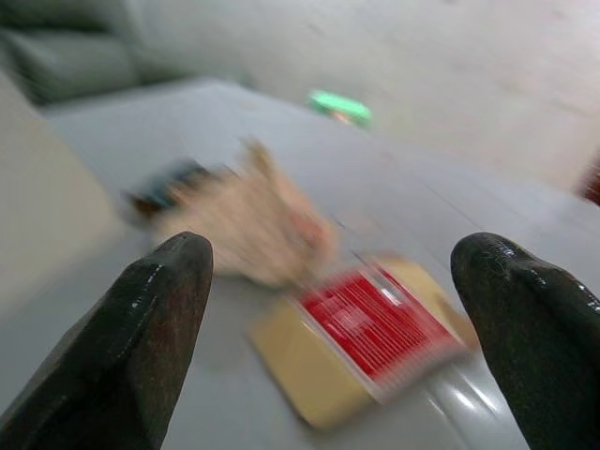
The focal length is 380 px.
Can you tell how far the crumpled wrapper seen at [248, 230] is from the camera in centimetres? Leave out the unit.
25.2

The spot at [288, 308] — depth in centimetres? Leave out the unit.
24.1

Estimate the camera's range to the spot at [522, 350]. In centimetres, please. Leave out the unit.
7.4

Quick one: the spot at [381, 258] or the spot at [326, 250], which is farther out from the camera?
spot at [381, 258]

